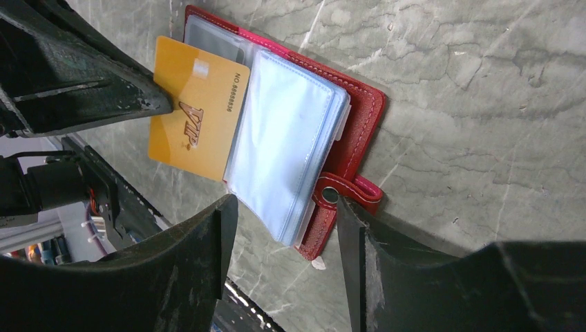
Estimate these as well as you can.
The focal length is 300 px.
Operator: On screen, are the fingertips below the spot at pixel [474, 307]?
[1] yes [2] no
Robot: [2]
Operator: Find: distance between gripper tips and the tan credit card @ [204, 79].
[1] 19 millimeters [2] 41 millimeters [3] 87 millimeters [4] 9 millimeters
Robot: [3]
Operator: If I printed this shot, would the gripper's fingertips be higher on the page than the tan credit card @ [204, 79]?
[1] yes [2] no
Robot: [2]
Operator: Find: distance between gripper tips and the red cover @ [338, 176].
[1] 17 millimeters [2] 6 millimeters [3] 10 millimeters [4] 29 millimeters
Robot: [4]
